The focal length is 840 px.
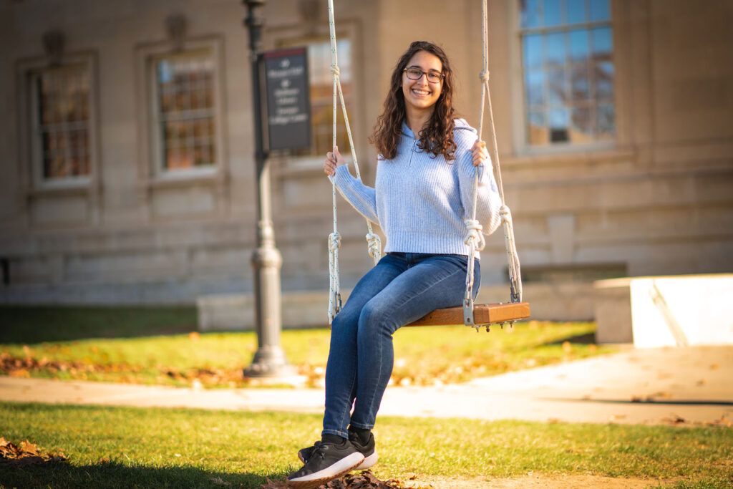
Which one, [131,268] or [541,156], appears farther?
[131,268]

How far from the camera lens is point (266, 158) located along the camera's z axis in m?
9.39

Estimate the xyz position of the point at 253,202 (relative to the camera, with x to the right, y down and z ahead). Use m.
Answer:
(-2.27, -0.84, 16.92)

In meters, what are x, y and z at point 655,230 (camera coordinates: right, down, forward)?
(4.96, -0.23, 14.44)

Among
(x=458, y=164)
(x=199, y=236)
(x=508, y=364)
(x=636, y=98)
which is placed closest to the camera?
(x=458, y=164)

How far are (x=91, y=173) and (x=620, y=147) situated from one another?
11219 millimetres

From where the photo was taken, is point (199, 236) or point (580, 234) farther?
point (199, 236)

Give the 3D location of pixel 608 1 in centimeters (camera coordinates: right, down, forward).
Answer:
(433, -435, 1505)

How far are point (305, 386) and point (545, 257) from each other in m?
7.52

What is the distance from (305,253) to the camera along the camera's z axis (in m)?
16.7

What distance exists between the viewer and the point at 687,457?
16.5 ft

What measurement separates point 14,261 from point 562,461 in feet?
54.3

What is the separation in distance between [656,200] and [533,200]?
6.79 feet

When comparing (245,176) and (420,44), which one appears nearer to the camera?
(420,44)

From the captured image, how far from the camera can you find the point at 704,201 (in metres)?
14.1

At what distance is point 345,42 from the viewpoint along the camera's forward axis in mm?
16812

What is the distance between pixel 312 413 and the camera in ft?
22.5

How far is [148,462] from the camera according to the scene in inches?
190

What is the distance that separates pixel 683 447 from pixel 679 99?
10.4 metres

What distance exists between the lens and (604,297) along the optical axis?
10.1m

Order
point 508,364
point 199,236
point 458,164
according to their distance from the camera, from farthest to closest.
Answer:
point 199,236, point 508,364, point 458,164

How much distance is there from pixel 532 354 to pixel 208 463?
6.02m

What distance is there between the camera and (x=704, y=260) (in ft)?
46.5
